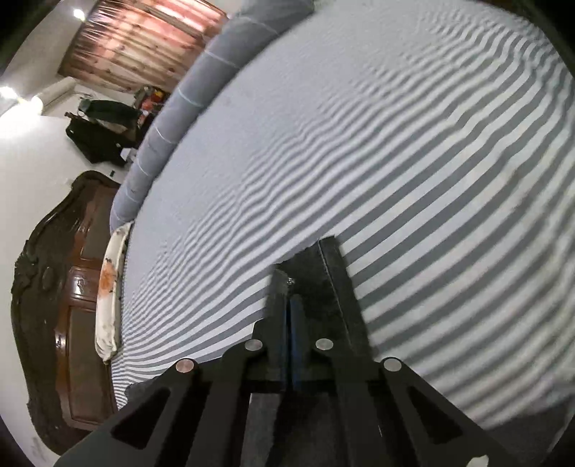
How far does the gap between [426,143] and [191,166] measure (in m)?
0.481

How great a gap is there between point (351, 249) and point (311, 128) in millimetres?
149

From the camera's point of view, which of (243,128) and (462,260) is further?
(243,128)

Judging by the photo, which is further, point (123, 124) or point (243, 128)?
point (123, 124)

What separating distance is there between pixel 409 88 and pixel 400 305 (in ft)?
0.633

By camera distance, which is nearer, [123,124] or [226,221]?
[226,221]

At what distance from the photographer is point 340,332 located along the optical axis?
0.134 m

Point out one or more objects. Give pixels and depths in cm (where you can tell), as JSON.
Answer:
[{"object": "striped sheet", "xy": [395, 161], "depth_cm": 14.5}, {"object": "dark wooden headboard", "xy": [54, 305]}]

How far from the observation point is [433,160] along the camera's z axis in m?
0.124

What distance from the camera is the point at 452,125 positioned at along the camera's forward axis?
0.115 metres

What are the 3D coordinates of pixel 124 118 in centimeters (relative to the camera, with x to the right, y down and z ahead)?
(-150.9, -116.9, 140.2)

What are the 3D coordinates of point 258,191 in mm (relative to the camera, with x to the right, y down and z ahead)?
(-32, -59, 246)

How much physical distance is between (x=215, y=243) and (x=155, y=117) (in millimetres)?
2421

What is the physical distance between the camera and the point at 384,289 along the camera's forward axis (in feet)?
0.422

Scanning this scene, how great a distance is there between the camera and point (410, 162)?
137 mm

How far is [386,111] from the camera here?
0.160 m

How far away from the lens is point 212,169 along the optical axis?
0.364 metres

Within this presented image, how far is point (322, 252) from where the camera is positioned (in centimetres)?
16.4
